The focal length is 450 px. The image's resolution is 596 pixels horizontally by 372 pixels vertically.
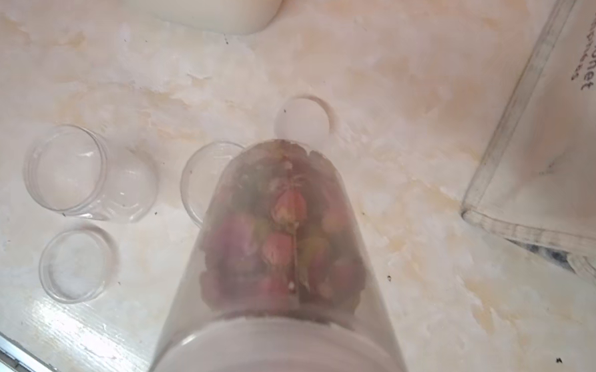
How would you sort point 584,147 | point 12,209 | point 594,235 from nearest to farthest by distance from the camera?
point 594,235
point 584,147
point 12,209

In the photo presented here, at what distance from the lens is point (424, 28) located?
18.33 inches

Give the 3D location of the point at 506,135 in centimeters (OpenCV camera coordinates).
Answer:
(20.0, -4.6, 44.8)

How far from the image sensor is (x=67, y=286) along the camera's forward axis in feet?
1.39

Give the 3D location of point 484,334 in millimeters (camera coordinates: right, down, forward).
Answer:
(168, 126, 420)

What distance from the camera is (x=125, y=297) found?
422 millimetres

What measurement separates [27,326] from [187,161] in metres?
0.21

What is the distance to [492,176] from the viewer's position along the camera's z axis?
1.446 ft

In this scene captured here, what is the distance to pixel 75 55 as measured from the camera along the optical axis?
1.511ft

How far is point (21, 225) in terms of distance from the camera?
43.2 cm

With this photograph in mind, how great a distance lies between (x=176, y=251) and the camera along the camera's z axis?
0.43 m

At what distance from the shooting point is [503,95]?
0.46 m

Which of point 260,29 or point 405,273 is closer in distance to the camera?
point 405,273

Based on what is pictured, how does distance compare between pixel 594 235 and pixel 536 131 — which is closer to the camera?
pixel 594 235

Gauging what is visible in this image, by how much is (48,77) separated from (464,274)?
1.502 feet

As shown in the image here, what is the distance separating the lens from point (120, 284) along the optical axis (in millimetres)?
424

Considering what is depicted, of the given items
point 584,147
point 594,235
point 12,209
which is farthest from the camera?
point 12,209

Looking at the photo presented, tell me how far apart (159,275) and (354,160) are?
21.6 centimetres

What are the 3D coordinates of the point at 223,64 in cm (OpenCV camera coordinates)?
(-7.9, -11.8, 45.9)

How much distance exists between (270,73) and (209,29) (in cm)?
7.5

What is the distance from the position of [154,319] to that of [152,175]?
131 mm

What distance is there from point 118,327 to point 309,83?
0.29 meters
